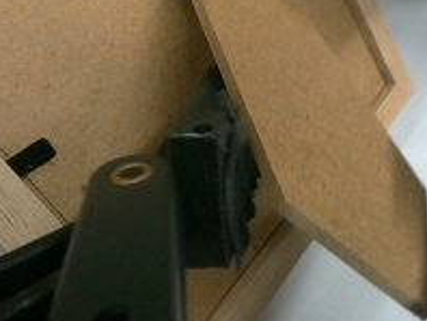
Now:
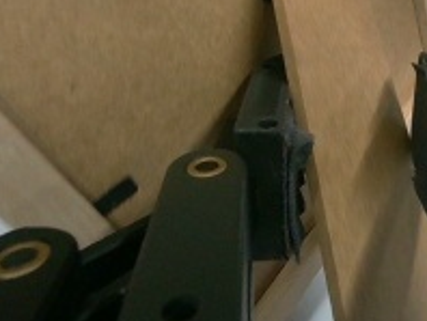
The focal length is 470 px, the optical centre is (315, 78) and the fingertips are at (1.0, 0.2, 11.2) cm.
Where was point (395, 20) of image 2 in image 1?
[335, 29]
